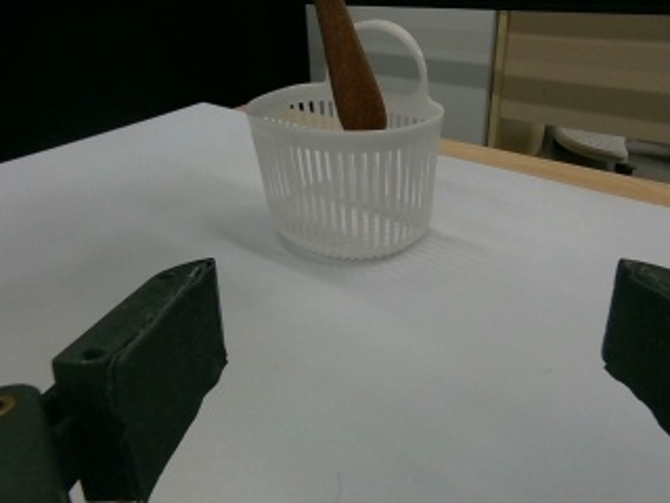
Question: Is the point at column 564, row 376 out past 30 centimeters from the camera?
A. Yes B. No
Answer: B

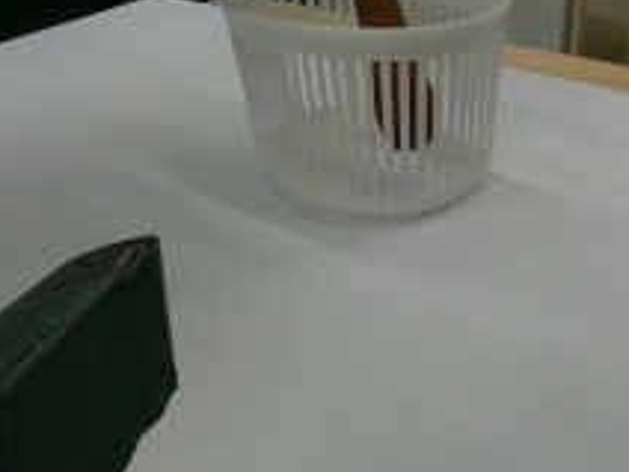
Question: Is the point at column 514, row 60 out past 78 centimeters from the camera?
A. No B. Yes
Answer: A

